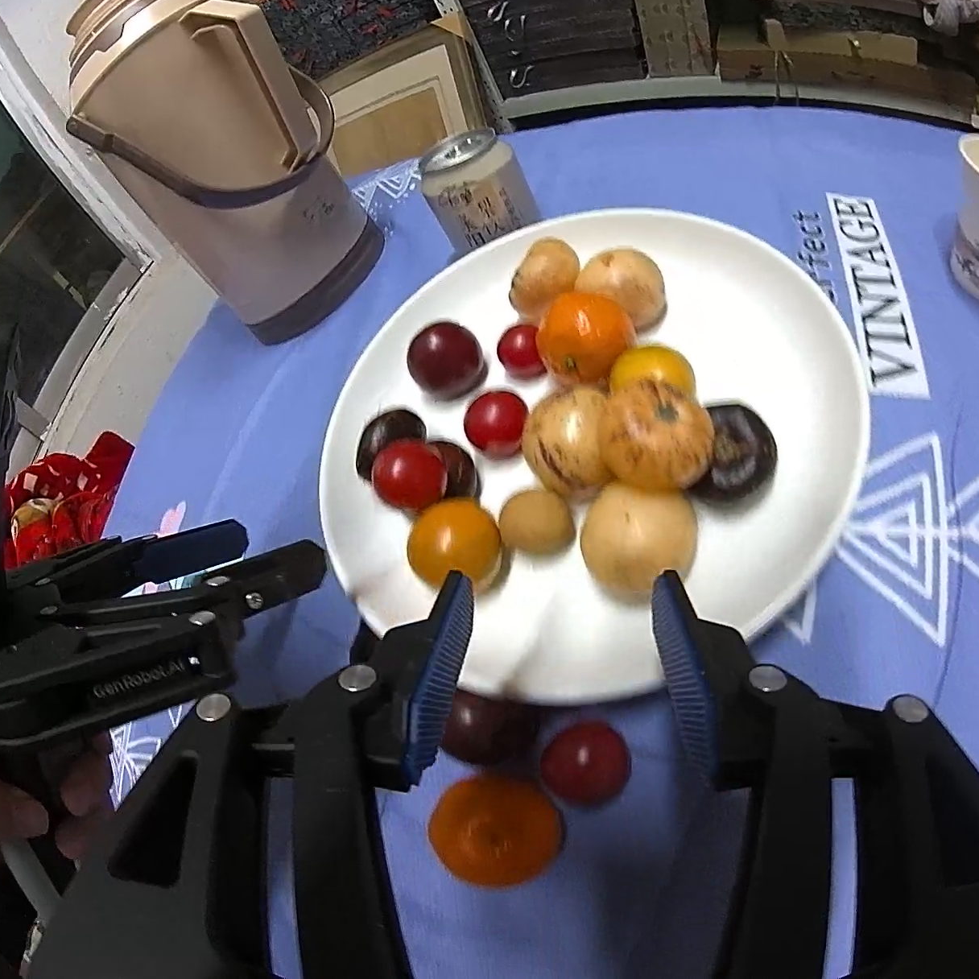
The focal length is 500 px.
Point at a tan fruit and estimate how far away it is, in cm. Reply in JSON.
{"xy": [637, 541], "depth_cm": 16.8}
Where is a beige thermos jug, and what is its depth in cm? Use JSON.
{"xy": [207, 149], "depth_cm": 22.2}
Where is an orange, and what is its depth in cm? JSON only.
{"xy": [497, 829], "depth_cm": 13.2}
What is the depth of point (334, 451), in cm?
24.0
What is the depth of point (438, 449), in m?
0.221
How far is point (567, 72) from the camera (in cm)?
94.9
